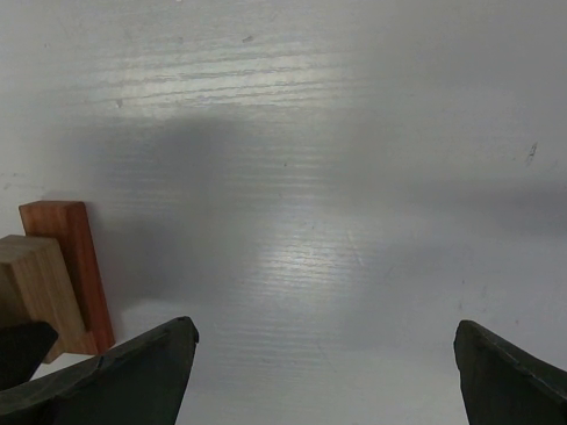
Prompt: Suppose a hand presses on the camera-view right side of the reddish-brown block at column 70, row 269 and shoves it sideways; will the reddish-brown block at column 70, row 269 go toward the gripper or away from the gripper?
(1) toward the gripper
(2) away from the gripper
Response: 2

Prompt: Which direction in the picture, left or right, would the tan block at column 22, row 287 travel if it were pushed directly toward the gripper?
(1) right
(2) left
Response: 1

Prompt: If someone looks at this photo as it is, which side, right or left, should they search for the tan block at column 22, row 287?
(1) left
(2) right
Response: 1

